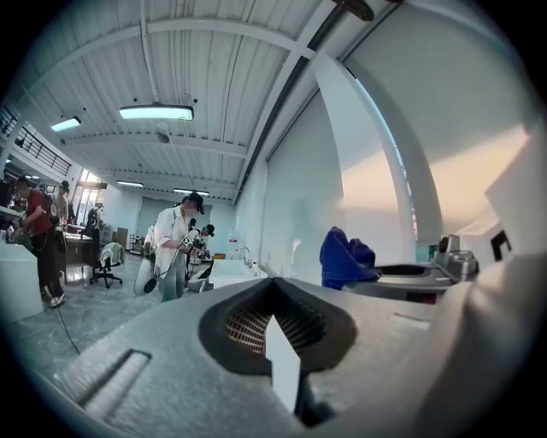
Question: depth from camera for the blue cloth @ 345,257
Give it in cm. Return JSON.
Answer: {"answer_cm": 10.0}

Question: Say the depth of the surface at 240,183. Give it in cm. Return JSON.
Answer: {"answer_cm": 343.4}

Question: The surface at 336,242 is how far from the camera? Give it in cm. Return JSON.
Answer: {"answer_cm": 10.7}

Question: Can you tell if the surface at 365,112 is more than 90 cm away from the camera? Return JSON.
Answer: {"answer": false}

